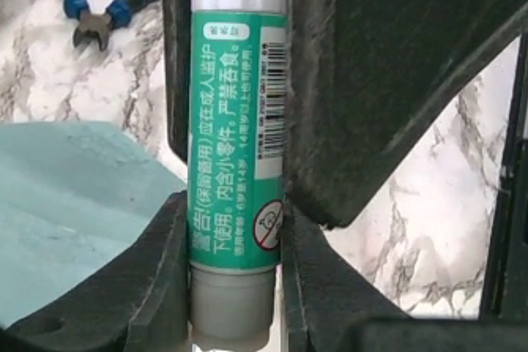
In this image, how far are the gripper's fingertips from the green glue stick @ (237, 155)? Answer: 3.9 cm
